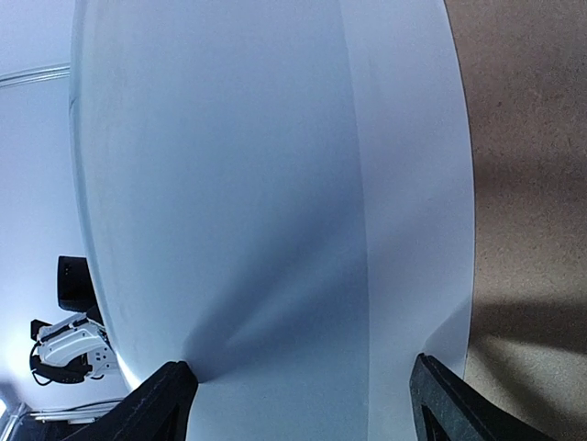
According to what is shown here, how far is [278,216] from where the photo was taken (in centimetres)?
10.1

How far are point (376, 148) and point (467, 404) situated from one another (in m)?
0.079

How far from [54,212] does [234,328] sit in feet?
2.821

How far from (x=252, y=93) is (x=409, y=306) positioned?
89 millimetres

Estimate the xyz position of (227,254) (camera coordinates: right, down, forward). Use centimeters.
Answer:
(-2.3, 1.2, 10.5)

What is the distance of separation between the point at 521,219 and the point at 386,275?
0.154 ft

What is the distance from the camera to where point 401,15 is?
8.8cm

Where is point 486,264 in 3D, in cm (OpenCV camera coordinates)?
(6.2, 1.5, 8.7)

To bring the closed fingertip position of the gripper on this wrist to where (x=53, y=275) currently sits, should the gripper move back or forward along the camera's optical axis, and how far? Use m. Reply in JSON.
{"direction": "forward", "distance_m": 0.590}

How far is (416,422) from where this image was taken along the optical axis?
88 mm

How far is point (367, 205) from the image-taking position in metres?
0.098

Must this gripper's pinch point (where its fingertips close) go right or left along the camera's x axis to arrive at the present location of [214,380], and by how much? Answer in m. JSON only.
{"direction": "left", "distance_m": 0.032}

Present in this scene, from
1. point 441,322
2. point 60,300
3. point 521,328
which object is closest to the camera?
point 521,328

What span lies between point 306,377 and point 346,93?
100 mm

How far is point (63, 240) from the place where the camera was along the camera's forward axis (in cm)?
69.6

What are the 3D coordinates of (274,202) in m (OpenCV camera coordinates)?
(-0.007, -0.005, 0.101)

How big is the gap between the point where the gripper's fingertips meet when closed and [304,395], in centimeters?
1.9

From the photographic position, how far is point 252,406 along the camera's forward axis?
10.6 centimetres

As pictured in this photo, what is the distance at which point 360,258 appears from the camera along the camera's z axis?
9.9 cm

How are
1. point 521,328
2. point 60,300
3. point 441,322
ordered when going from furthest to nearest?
1. point 60,300
2. point 441,322
3. point 521,328

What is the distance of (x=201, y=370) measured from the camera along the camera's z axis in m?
0.106

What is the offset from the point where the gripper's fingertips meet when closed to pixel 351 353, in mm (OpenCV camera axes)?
(19, -5, 9)

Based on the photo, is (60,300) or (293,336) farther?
(60,300)

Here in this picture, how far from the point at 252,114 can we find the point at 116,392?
3.437 ft

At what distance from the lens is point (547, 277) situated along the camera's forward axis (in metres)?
0.067
